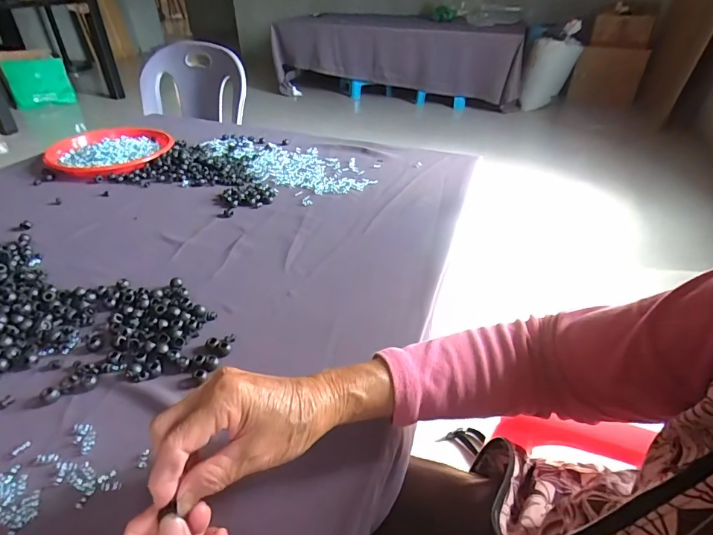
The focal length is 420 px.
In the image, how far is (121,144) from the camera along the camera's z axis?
2.794 ft

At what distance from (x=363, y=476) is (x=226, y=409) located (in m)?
0.151

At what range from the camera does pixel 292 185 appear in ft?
2.586

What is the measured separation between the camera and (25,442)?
368 mm

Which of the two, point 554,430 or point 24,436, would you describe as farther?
point 554,430

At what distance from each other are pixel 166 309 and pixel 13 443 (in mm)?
180

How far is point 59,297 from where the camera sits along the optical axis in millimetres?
508

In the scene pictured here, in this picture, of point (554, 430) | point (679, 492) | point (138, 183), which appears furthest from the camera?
point (138, 183)

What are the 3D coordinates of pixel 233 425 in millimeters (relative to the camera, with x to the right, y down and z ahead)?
(-79, 102, 270)

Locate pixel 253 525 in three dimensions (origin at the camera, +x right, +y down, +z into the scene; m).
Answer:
(-0.078, 0.195, 0.316)

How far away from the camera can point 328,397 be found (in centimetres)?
30.8

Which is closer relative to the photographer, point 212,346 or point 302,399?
point 302,399

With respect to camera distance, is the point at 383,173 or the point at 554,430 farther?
the point at 383,173

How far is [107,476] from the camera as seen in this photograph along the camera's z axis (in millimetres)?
345

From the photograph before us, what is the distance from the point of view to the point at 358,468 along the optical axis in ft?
1.172

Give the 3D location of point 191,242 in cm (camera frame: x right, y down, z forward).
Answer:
(-24.5, -3.7, 61.9)

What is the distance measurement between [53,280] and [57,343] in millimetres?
129

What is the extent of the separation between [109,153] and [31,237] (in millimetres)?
267

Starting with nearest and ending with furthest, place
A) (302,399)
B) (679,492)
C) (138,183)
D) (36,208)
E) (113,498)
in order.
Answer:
(679,492) → (302,399) → (113,498) → (36,208) → (138,183)

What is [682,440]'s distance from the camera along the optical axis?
260 mm

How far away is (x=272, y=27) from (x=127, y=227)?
2286 mm

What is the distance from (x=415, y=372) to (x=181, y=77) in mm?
1211

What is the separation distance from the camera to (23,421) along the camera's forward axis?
1.265 feet
